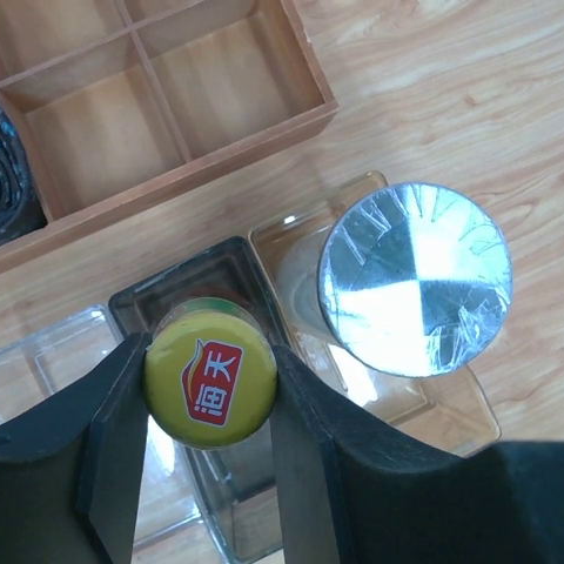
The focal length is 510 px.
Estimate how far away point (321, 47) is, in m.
0.332
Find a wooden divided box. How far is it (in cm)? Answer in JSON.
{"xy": [93, 129], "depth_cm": 32.6}
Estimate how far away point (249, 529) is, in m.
0.294
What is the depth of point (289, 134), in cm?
29.3
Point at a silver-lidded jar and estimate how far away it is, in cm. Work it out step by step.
Pixel: (415, 279)
Edge pixels: (329, 339), (496, 225)
Size in the image = √((496 − 329)² + (339 − 225)²) = 202 px
True size ≈ 7.0 cm
Depth = focal length × true size ÷ size in the image = 510 × 7.0 ÷ 202 = 17.7 cm
